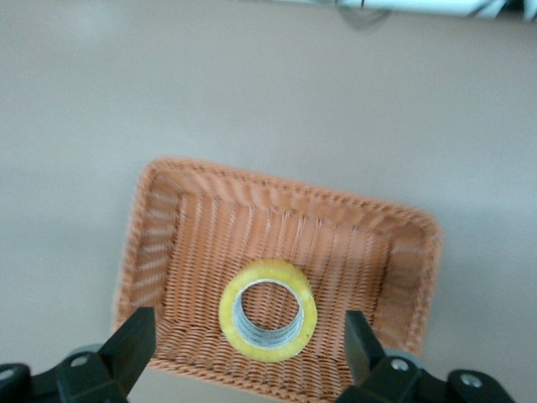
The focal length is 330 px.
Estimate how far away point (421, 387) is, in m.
0.099
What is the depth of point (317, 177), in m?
0.419
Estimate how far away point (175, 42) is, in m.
0.423
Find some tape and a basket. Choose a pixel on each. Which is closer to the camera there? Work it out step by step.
Tape: at (269, 311), depth ~ 43.0 cm
Basket: at (284, 191), depth ~ 36.6 cm
Depths: 36.6 < 43.0
Closer: basket
